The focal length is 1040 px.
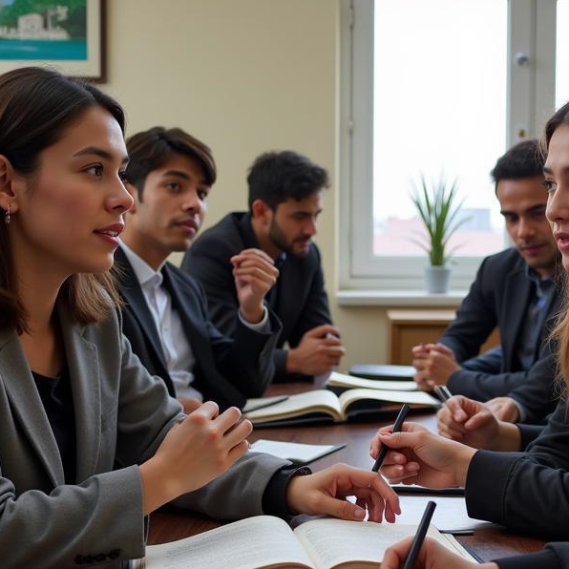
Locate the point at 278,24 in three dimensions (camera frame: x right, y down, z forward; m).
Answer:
(-0.03, -1.20, 4.88)

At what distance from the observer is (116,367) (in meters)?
1.69

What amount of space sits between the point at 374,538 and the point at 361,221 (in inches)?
158

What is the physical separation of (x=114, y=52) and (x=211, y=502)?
3.67 meters

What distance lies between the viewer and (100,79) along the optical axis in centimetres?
490

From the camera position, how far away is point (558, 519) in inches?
54.8

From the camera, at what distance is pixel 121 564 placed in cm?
128

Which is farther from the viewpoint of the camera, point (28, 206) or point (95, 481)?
point (28, 206)

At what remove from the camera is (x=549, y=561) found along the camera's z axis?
1137mm

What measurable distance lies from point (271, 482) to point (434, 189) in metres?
3.83

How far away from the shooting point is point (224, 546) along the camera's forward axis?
1289 millimetres

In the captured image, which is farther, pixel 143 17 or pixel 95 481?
pixel 143 17

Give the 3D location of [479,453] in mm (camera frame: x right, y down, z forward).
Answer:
(287, 249, 1503)

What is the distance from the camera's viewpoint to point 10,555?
121 cm

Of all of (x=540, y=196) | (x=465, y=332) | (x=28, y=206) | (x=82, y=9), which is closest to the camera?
(x=28, y=206)

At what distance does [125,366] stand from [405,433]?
1.58 ft

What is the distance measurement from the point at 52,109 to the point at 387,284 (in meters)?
3.78

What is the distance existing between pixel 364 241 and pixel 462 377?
7.84ft

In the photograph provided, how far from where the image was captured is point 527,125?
520 cm

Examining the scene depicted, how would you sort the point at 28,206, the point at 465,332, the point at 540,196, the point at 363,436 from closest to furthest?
the point at 28,206, the point at 363,436, the point at 540,196, the point at 465,332

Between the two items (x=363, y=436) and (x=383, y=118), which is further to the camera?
(x=383, y=118)

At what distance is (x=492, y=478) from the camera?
4.79 ft

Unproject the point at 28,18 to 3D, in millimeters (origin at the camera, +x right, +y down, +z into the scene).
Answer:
(-1164, -1208, 4884)
